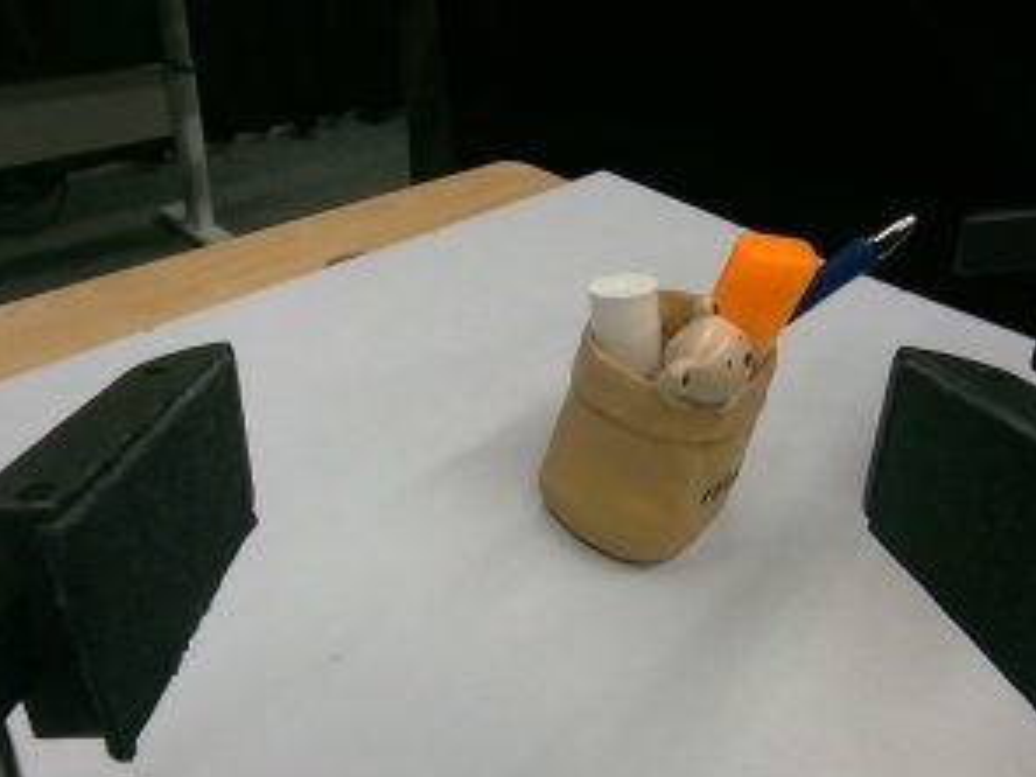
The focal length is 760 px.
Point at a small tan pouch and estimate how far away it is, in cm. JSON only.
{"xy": [642, 467], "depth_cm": 26.9}
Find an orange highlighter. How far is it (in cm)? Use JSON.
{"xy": [775, 260], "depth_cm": 23.6}
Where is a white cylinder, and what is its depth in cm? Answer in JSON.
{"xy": [624, 292], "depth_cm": 26.0}
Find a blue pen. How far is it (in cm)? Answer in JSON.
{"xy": [862, 253], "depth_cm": 26.2}
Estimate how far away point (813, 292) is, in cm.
27.0
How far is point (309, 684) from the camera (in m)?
0.24
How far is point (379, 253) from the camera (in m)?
0.47
